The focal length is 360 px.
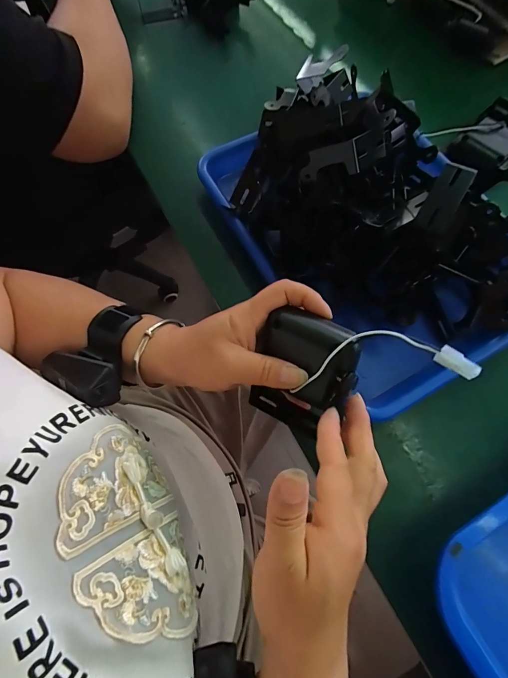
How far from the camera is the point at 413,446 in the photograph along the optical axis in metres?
0.31

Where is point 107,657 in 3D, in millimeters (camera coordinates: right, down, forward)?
(-73, 158, 189)

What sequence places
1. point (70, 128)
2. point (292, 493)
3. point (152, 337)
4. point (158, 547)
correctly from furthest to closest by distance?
point (70, 128) → point (152, 337) → point (158, 547) → point (292, 493)

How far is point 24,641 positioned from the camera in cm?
16.4

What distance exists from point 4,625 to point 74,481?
0.07 metres

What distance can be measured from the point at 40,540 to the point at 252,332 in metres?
0.17

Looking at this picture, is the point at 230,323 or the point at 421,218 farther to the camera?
the point at 421,218

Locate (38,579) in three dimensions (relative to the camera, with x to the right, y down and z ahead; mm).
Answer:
(-107, 119, 187)

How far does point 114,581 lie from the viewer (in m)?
0.21

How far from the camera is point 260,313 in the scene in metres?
0.27

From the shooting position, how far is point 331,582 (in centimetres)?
18.8

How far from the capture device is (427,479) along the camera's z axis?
30.2cm

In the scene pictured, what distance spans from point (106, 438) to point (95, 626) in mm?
100

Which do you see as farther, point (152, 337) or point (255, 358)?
point (152, 337)

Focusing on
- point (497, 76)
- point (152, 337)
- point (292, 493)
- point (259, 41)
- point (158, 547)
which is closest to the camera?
point (292, 493)

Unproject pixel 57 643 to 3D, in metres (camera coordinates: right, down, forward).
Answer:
(-0.092, 0.141, 0.176)

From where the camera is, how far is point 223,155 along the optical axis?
1.281 feet

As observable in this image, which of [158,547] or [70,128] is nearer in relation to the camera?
[158,547]

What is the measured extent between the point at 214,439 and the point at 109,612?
0.26 meters

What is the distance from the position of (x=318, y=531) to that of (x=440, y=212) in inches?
9.97

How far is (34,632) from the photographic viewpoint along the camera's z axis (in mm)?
168

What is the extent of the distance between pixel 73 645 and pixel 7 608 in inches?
1.60

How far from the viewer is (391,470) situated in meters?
0.31
